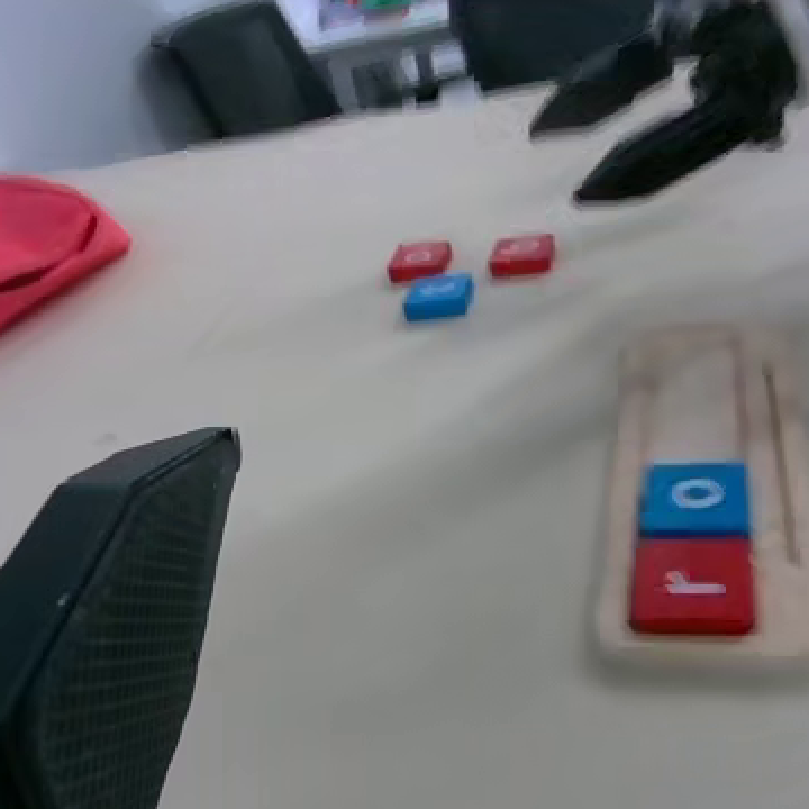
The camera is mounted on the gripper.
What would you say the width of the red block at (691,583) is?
2.9cm
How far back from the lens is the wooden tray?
29.1cm
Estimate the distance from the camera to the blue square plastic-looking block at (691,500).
24.0cm
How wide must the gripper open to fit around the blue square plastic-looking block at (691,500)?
2.8cm
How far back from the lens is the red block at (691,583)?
21.5cm
